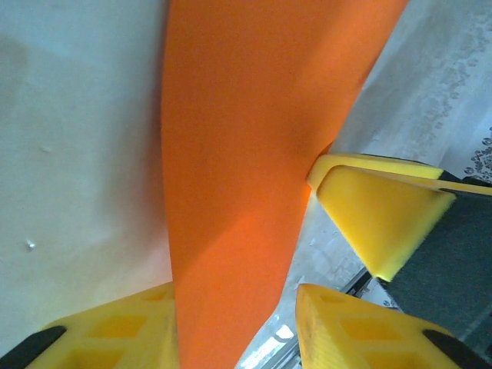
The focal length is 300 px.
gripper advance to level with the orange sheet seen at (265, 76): 1 in
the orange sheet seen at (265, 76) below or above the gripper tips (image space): above
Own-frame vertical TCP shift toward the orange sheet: up
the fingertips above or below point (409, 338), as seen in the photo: above
